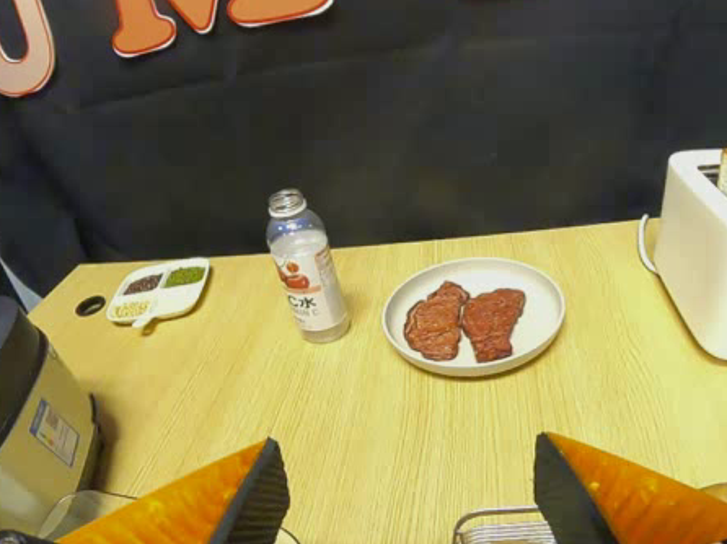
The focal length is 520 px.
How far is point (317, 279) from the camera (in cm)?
55.0
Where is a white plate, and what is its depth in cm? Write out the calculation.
Location: (483, 276)
Edge pixels: (383, 317), (563, 317)
Span in the image = 563 − 383 = 180 px
Physical span ≈ 20.1 cm
Depth = focal length × physical span ÷ span in the image = 520 × 20.1 ÷ 180 = 58.1 cm
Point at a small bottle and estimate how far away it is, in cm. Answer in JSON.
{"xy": [295, 235], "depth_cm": 53.3}
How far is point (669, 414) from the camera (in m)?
0.387
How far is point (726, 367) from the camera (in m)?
0.417
